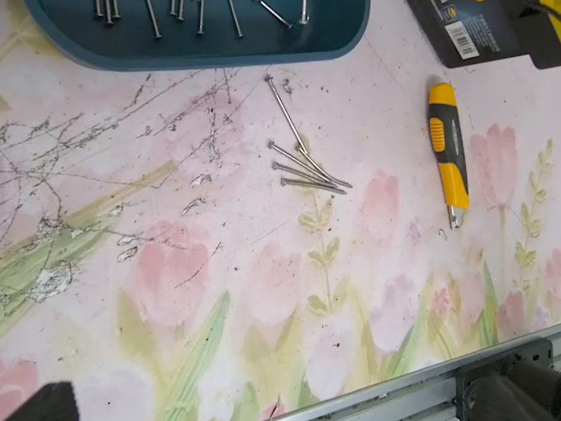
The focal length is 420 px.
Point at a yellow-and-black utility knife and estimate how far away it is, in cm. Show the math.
Pixel: (444, 111)
Opposite edges: (437, 84), (461, 225)
Apparent span = √((461 − 437)² + (225 − 84)²) = 143 px
Actual span ≈ 15.7 cm
Depth = focal length × actual span ÷ apparent span = 420 × 15.7 ÷ 143 = 46.1 cm
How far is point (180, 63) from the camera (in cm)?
25.2
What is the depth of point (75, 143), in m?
0.28
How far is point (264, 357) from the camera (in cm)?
35.9
